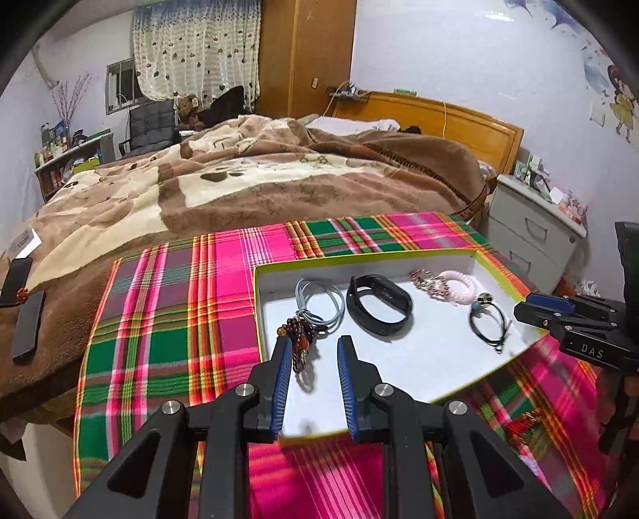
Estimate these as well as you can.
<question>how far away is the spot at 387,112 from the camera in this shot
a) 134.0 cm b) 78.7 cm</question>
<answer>a) 134.0 cm</answer>
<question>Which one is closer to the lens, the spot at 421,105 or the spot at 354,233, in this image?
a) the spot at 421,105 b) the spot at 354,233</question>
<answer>b) the spot at 354,233</answer>
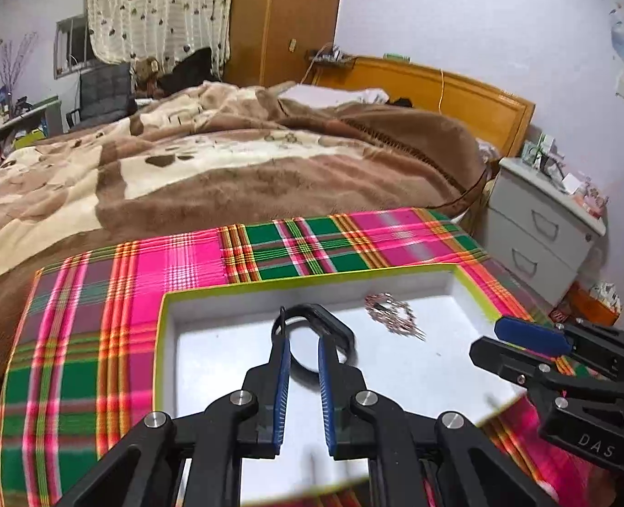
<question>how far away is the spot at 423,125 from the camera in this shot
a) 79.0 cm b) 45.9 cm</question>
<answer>a) 79.0 cm</answer>
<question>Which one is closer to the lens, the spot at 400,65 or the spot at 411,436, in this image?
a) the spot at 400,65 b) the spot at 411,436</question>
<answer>b) the spot at 411,436</answer>
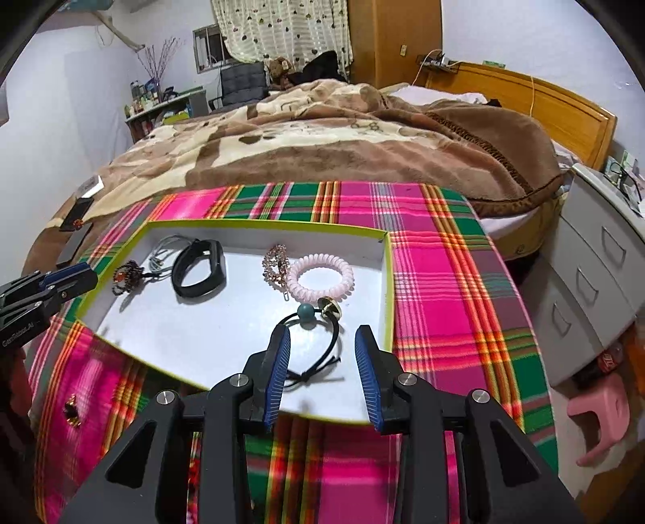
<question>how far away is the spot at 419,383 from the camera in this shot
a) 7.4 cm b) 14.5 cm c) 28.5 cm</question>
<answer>a) 7.4 cm</answer>
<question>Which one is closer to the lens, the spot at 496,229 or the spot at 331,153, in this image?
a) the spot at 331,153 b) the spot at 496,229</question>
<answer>b) the spot at 496,229</answer>
